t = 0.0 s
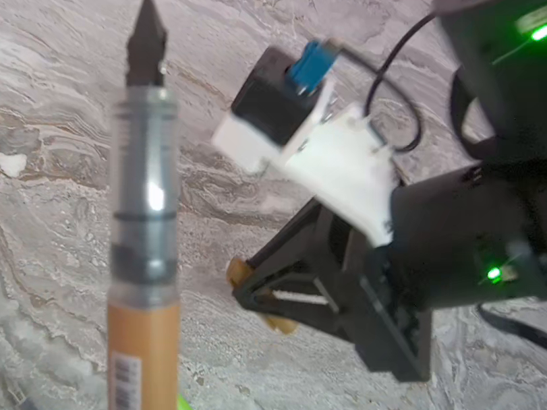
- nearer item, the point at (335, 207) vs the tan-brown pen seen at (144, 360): the tan-brown pen seen at (144, 360)
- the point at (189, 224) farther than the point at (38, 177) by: 0.06 m
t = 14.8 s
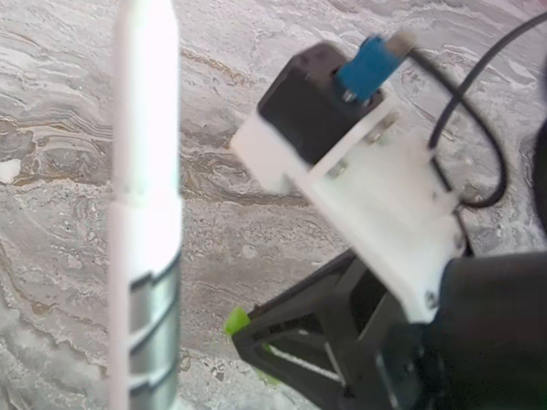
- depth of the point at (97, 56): 0.34 m
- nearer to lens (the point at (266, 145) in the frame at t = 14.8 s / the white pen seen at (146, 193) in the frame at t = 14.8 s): the white pen seen at (146, 193) in the frame at t = 14.8 s
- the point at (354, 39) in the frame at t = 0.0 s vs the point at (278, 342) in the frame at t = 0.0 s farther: the point at (354, 39) in the frame at t = 0.0 s
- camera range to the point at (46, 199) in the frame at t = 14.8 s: 0.27 m
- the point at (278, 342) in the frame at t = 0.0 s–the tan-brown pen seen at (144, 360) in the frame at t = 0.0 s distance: 0.29 m
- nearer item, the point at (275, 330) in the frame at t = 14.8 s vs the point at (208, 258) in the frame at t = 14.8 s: the point at (275, 330) in the frame at t = 14.8 s
